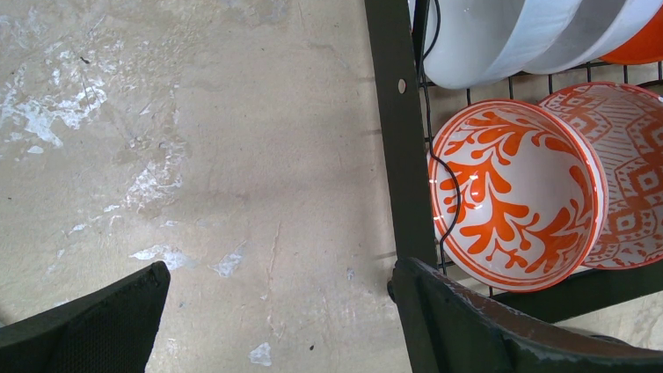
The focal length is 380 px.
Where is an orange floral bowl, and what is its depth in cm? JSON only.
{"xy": [520, 159], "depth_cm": 25.0}
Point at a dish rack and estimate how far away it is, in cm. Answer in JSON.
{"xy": [593, 289], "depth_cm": 26.4}
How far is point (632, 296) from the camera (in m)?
0.27
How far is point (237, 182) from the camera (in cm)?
25.6
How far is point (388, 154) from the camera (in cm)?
24.9
